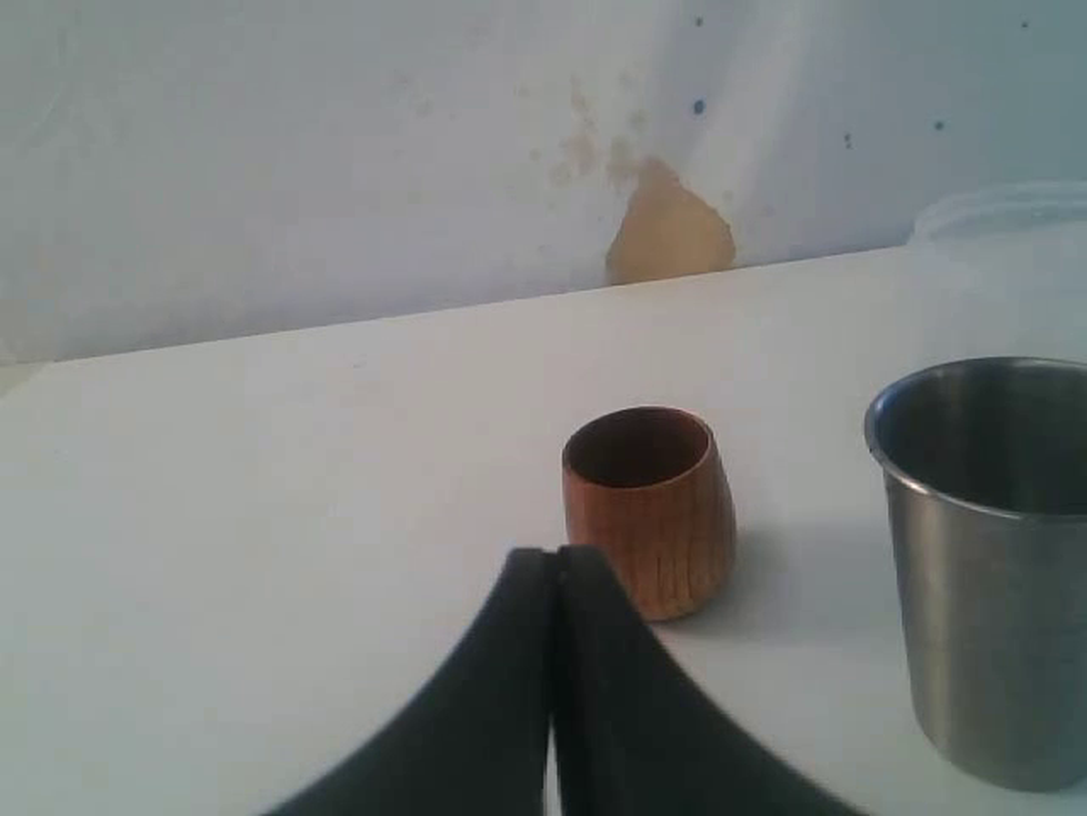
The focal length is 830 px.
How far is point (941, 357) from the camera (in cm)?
51.0
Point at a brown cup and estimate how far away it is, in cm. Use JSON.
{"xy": [649, 510], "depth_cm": 32.3}
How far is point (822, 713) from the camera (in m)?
0.303
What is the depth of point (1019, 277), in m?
0.585
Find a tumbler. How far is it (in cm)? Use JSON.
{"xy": [996, 561], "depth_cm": 22.2}
